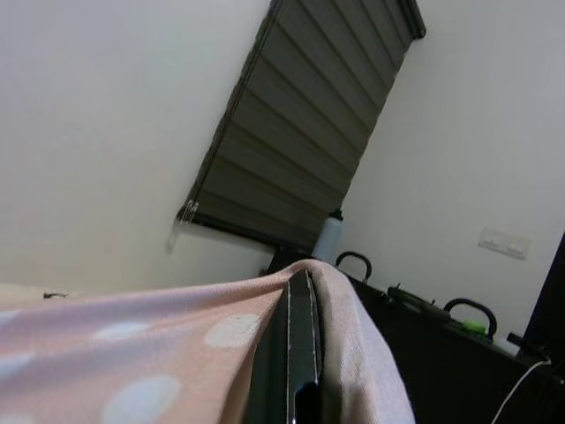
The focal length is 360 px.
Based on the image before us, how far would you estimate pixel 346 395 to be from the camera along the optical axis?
70mm

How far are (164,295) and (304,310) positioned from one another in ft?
0.204

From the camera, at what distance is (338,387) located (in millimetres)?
72

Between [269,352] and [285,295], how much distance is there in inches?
0.74

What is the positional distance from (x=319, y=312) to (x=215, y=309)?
0.037 meters

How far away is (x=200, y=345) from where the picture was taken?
0.341ft

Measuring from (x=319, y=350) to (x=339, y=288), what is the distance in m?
0.025

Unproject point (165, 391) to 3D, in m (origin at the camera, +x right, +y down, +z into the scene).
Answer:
(-0.032, 0.048, 0.096)

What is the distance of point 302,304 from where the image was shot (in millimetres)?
91

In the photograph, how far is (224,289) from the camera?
116 mm

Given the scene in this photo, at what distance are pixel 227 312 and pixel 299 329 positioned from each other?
35 millimetres

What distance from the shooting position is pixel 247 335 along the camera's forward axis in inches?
3.88

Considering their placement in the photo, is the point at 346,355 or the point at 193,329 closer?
the point at 346,355

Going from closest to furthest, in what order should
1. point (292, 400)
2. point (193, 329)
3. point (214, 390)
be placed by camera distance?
1. point (292, 400)
2. point (214, 390)
3. point (193, 329)

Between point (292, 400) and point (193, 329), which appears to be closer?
point (292, 400)

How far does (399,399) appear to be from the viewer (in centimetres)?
7.6

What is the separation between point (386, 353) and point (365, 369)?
0.016 metres

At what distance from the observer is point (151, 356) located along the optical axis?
11.5 cm

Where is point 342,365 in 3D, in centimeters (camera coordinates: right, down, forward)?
(1.2, 3.3, 7.6)

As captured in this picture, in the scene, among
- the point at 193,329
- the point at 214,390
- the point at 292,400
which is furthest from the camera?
the point at 193,329

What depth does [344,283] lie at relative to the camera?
0.103 m

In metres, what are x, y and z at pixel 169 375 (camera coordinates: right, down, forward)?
(-0.033, 0.047, 0.101)
